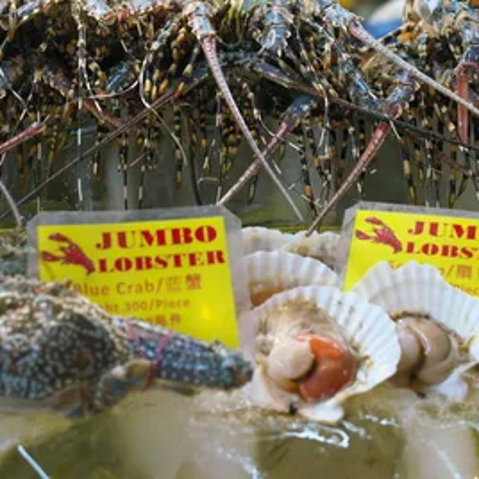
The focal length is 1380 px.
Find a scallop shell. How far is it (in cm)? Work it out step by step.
Location: (302, 342)
Opposite edges: (256, 370), (394, 326)
Size in the image = sqrt((394 - 256)**2 + (370 - 326)**2) = 145 px
Physical size ~ 10.2 cm
Depth = focal length * physical size / size in the image = 1380 * 10.2 / 145 = 97.1 cm
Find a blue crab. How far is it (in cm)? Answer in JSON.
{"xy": [22, 349], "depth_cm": 83.9}
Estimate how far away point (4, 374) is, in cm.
83.4
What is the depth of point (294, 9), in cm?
114.0
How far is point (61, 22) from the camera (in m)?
1.157
